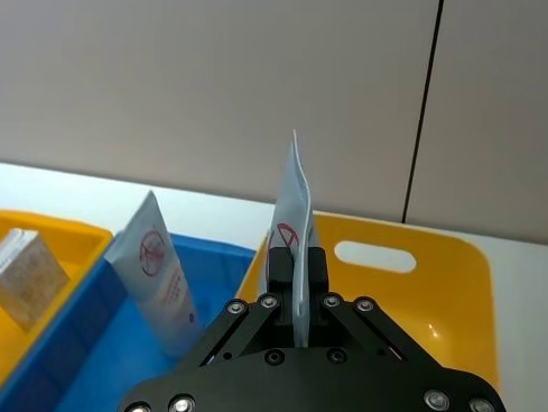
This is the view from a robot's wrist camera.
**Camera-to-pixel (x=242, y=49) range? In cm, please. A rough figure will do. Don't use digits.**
forty-eight centimetres

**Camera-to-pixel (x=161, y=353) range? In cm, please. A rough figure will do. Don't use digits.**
forty-six centimetres

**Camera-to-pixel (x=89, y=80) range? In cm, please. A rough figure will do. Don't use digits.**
fifty-six centimetres

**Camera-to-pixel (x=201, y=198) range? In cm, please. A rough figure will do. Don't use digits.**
sixty-four centimetres

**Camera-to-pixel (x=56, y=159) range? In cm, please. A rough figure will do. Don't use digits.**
seventy centimetres

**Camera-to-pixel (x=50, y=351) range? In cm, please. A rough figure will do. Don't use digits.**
forty centimetres

